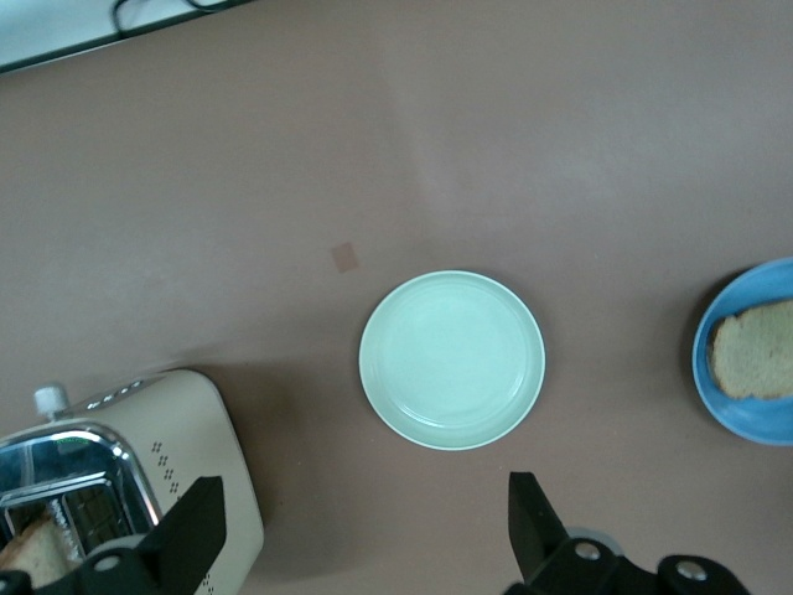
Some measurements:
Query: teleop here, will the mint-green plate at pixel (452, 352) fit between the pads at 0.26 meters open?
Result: Yep
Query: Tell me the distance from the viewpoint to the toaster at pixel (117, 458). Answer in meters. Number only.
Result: 0.384
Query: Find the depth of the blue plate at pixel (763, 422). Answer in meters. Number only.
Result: 0.516
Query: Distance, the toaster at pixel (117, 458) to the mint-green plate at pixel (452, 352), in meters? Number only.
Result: 0.330
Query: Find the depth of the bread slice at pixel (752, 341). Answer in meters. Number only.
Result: 0.497
